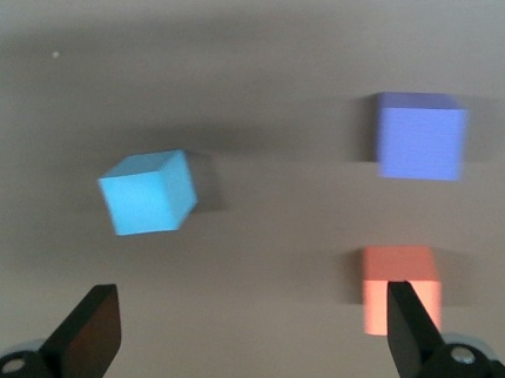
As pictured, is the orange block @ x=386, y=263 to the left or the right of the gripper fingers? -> right
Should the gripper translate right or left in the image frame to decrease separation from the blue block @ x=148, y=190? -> left
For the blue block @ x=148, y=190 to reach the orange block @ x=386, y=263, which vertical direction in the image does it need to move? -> down
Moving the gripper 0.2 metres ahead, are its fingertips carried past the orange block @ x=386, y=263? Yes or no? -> no
